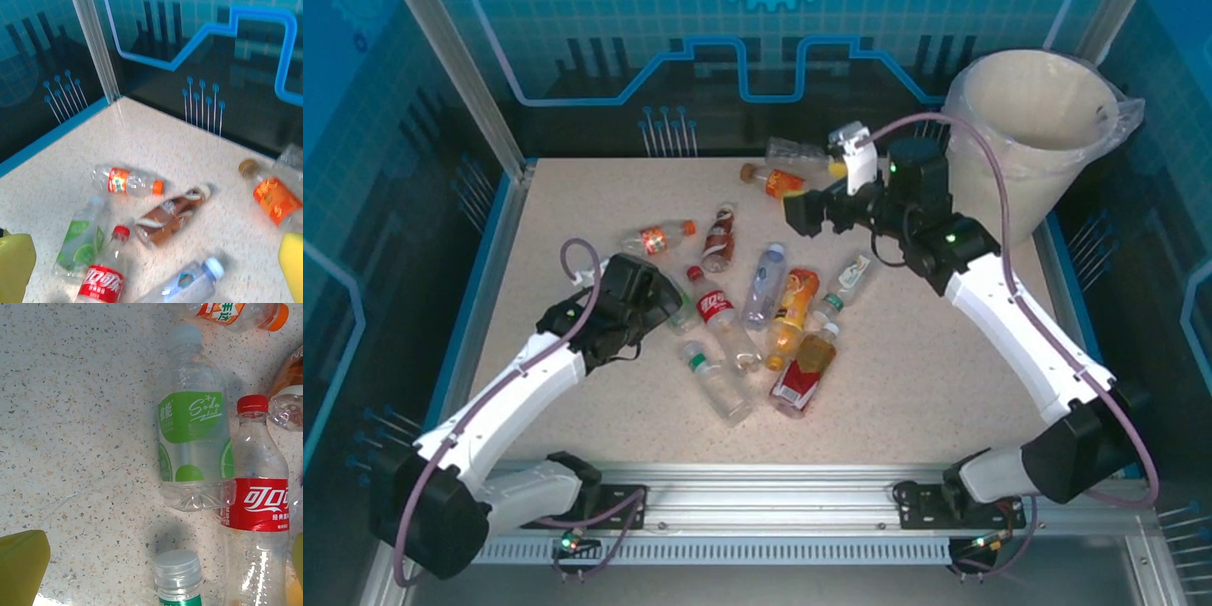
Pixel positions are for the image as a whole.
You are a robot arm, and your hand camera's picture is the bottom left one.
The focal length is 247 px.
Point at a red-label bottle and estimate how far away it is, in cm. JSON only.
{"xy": [256, 505], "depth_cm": 20.8}
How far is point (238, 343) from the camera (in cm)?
28.6
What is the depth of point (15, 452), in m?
0.201
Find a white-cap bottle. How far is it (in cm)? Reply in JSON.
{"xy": [178, 571], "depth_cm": 19.4}
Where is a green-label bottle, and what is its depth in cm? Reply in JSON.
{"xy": [192, 442], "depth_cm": 19.4}
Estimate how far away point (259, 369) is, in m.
0.294
